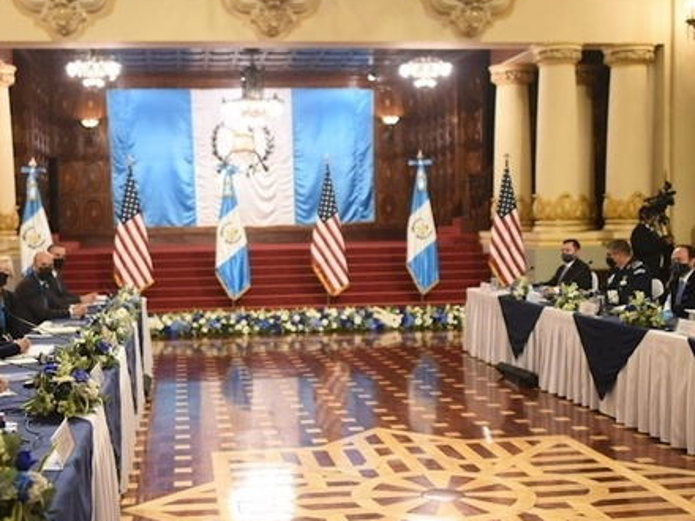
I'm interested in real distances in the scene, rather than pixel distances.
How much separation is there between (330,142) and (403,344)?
770 centimetres

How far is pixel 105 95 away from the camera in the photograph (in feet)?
53.8

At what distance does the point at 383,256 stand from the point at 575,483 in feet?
29.1

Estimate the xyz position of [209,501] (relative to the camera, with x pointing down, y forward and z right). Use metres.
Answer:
(1.42, 4.81, -0.82)

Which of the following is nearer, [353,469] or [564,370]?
[353,469]

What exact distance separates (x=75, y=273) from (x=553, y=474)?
9.42 meters

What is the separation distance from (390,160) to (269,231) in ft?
10.1

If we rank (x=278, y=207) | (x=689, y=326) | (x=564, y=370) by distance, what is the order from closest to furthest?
1. (x=689, y=326)
2. (x=564, y=370)
3. (x=278, y=207)

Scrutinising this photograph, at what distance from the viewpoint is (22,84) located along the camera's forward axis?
14342 millimetres

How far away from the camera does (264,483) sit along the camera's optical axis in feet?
16.8

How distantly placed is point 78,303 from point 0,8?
4333 millimetres

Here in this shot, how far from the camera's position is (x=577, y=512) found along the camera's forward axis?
4702 mm

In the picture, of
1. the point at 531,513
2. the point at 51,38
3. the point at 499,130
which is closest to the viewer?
the point at 531,513

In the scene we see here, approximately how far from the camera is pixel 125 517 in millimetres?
4546

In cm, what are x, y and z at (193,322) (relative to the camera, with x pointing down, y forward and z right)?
(86, 1119, -214)

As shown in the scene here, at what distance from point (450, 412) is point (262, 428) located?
1.63m

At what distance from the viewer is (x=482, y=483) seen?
5.16 meters

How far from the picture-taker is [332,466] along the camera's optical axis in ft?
18.0

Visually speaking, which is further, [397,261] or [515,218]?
[397,261]

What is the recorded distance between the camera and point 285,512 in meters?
4.64

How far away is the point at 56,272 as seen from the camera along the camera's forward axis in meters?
8.73

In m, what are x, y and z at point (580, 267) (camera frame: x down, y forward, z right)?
(0.07, 9.21, 2.56)

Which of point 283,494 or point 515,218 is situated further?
point 515,218
